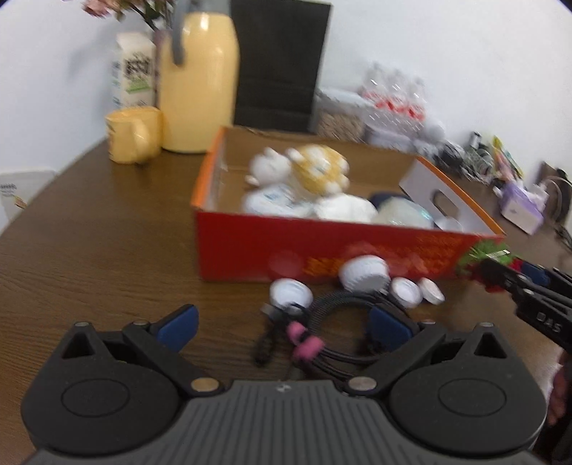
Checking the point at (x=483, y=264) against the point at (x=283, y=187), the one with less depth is the point at (x=483, y=264).
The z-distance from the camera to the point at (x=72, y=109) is 55.0 cm.
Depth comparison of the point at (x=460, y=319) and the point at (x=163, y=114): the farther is the point at (x=163, y=114).
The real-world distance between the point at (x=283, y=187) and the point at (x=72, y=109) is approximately 76.0 cm.
